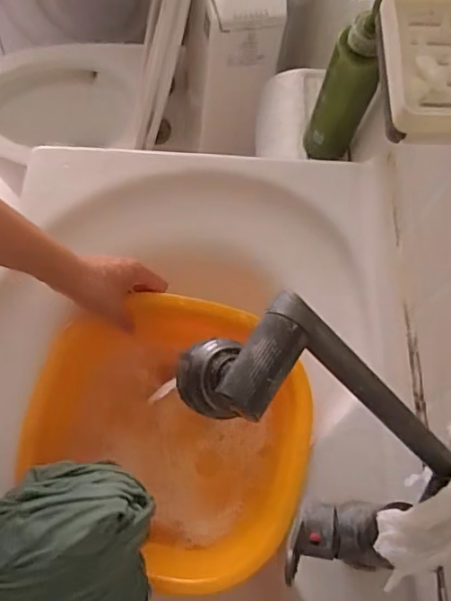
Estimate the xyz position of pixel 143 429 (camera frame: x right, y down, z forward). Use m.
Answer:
(-0.095, 0.145, 0.580)

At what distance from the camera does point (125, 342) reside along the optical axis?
22.75 inches

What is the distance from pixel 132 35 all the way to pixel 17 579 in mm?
1412

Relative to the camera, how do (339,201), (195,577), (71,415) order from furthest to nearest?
(339,201)
(71,415)
(195,577)

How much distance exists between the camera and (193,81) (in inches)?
51.12

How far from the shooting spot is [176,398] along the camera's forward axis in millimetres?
589

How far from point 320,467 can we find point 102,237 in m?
0.347

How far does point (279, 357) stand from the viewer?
0.276m

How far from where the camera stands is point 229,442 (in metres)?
0.587

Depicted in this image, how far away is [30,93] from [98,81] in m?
0.185

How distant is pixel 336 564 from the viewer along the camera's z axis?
2.144ft

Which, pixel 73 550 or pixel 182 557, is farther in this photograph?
pixel 182 557

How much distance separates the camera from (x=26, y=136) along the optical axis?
4.595 feet

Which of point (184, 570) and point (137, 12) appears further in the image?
point (137, 12)

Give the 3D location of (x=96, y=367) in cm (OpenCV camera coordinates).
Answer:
(-14.8, 7.6, 57.7)

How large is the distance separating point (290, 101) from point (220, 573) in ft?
2.138

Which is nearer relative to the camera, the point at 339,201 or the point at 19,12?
the point at 339,201

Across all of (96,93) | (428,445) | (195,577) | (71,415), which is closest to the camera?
(428,445)

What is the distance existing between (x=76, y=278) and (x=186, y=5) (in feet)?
2.714

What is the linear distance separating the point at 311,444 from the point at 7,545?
28.0cm

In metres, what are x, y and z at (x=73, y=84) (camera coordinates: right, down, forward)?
(-0.404, -0.551, 1.367)

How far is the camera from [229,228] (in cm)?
64.4

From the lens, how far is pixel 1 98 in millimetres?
1372
